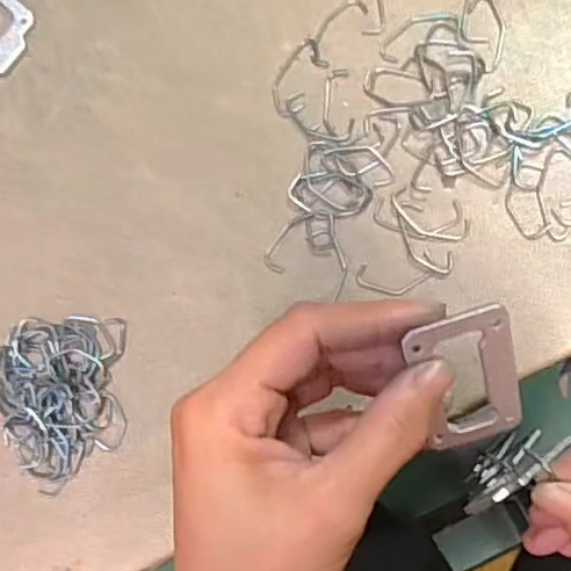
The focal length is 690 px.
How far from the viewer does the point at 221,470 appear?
0.192m

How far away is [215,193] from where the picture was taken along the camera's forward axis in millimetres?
388

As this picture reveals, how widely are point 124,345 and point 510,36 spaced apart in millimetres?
256

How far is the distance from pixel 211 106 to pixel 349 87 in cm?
7.4

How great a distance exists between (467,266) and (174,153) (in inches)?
6.59

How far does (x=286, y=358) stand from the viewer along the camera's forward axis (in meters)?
0.197

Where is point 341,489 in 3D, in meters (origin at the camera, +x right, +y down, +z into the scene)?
(0.016, 0.059, 0.191)

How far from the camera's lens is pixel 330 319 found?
0.652ft

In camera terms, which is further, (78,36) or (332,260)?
(78,36)

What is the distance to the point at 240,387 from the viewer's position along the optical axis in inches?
7.67

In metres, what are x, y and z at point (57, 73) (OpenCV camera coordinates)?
(-0.124, -0.112, 0.426)

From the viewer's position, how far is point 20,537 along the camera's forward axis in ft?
1.209

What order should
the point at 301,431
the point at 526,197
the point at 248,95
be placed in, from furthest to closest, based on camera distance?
the point at 248,95 → the point at 526,197 → the point at 301,431

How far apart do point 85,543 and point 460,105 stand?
30.1cm

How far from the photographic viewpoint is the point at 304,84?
392 mm

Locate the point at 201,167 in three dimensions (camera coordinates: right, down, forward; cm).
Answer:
(-4.3, -5.9, 39.3)

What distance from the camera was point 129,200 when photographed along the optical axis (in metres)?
0.400

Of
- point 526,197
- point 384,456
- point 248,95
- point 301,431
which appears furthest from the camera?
point 248,95

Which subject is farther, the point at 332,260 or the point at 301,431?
the point at 332,260

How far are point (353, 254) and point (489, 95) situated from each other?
105 millimetres

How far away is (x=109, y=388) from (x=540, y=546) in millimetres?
238

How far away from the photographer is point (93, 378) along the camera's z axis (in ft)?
1.238
